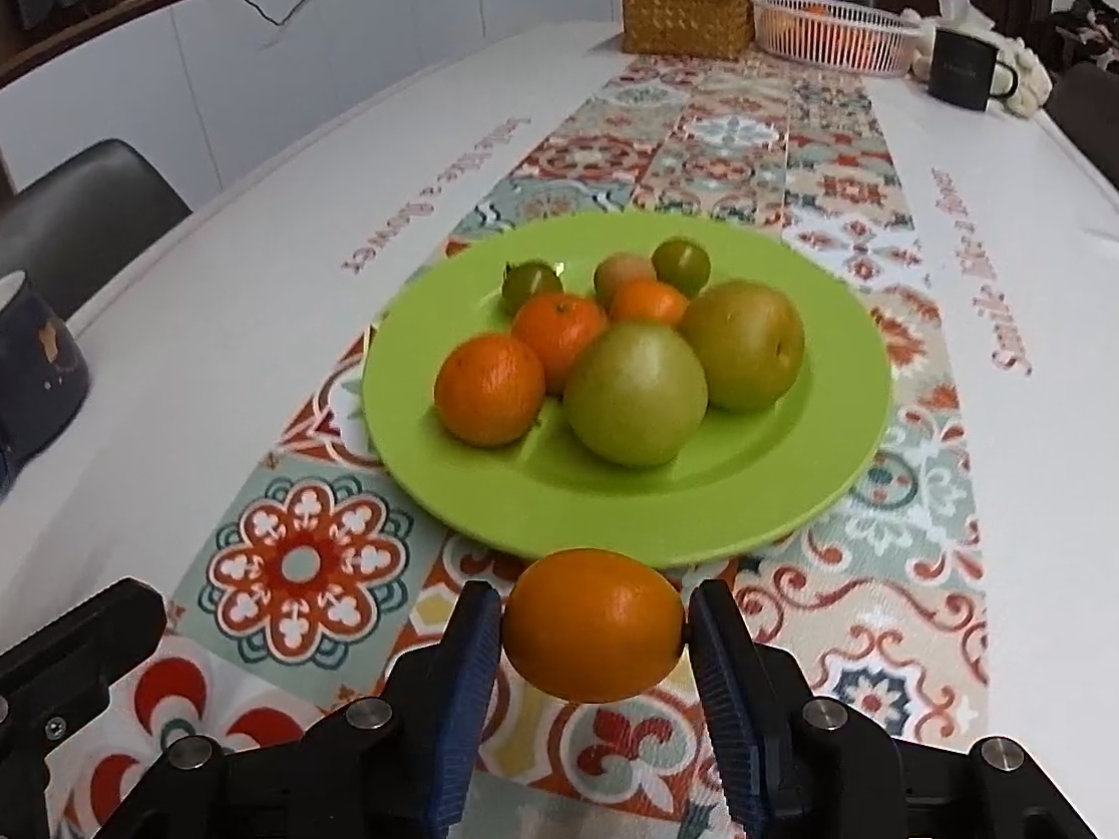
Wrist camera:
Is the large green fruit near column 638, row 395 broader than 9 cm? Write 1 for yes and 0 for no. 0
If the small orange fruit near column 554, row 327 were slid to the green plate near column 766, row 471, which way would it move in the image, down or up? down
Imagine someone sliding the green plate near column 766, row 471 over to the small orange fruit near column 554, row 327. Right or left, in the image? left
As the camera sees it, how much left or right, up or down, and forward or back does the small orange fruit near column 554, row 327 need to travel to get to the large green fruit near column 638, row 395? (in centimeters) right 2.9 cm, down 2.8 cm, back 3.6 cm
